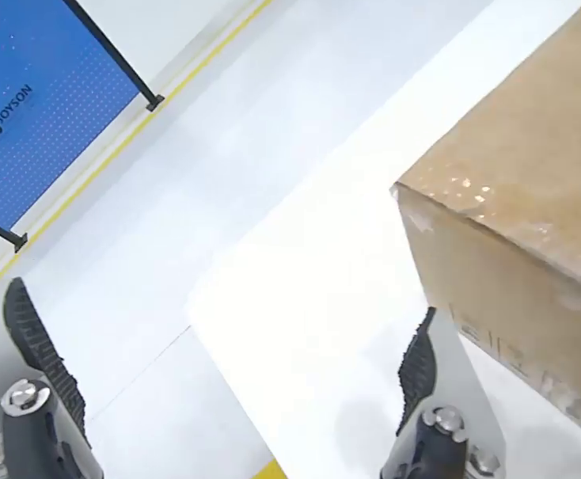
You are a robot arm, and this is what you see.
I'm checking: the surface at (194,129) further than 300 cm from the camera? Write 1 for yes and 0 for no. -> 0
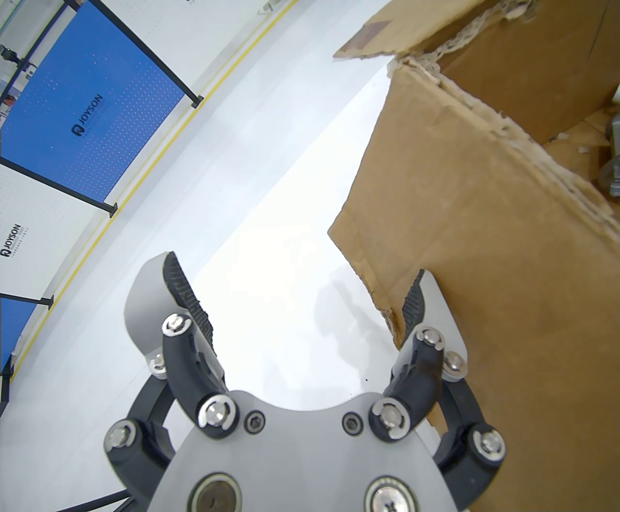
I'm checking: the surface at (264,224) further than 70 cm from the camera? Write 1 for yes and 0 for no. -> 0
